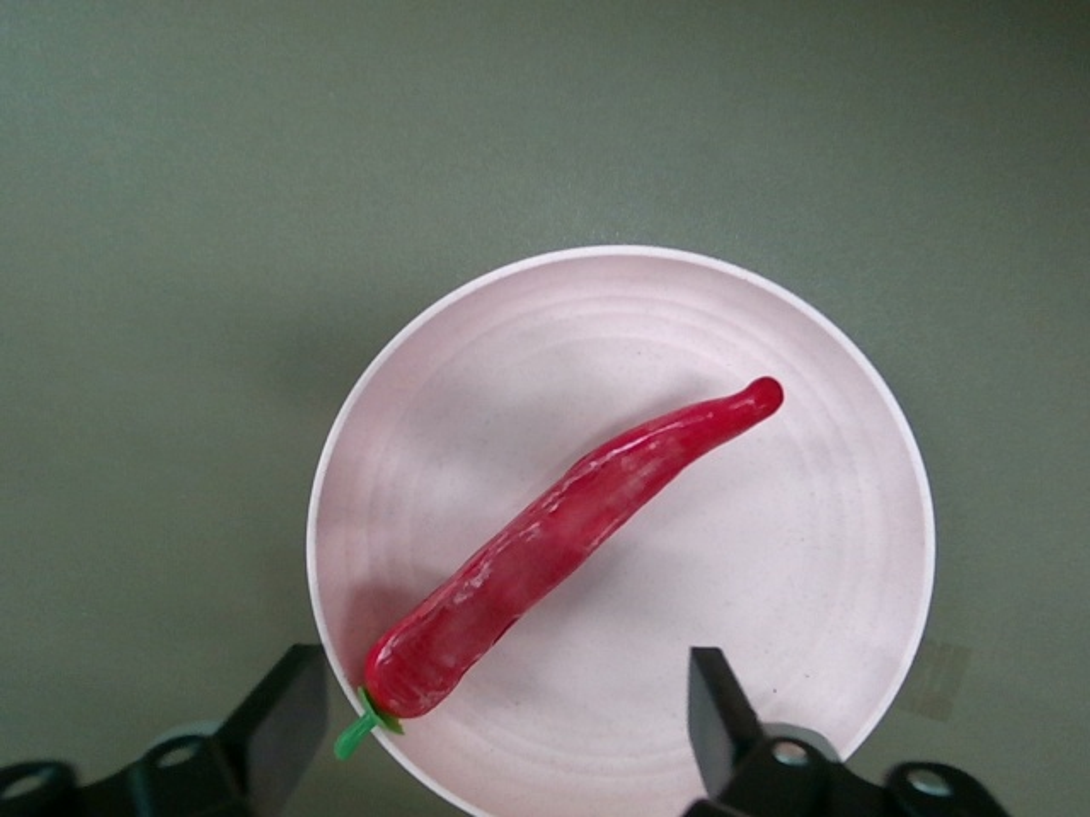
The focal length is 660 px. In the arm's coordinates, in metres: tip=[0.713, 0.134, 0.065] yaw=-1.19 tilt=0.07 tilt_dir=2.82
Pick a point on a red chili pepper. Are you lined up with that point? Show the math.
Red chili pepper: at (562, 537)
Going straight down, the gripper lands at: (524, 593)
Gap right in the picture ≈ 0.012 m
Gap up in the picture ≈ 0.018 m
Picture right, in the arm's axes = (cos(yaw), sin(yaw)) = (cos(-1.19), sin(-1.19)) = (0.372, -0.928)
Picture up, in the arm's axes = (-sin(yaw), cos(yaw)) = (0.928, 0.372)
Move = gap right · picture right + gap up · picture up = 0.012 · (0.372, -0.928) + 0.018 · (0.928, 0.372) = (0.021, -0.004) m
Target = tip + move = (0.713, 0.134) + (0.021, -0.004) = (0.734, 0.130) m
Distance to move = √(0.021² + (-0.004)²) = 0.021 m
Lined up (within 0.02 m)? 0.021 ≥ 0.02, so no
